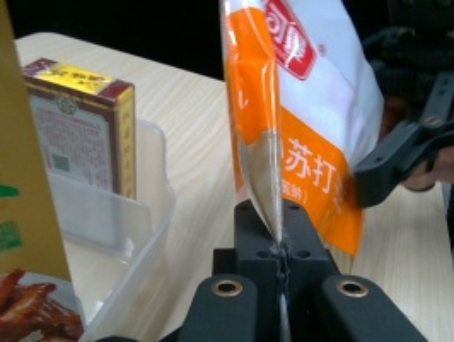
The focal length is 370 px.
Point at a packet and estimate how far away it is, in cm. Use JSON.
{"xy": [314, 98], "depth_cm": 14.5}
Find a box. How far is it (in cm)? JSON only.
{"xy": [81, 100], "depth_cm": 20.0}
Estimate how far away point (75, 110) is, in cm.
20.5
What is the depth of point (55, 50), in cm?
52.0
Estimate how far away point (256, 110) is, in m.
0.091
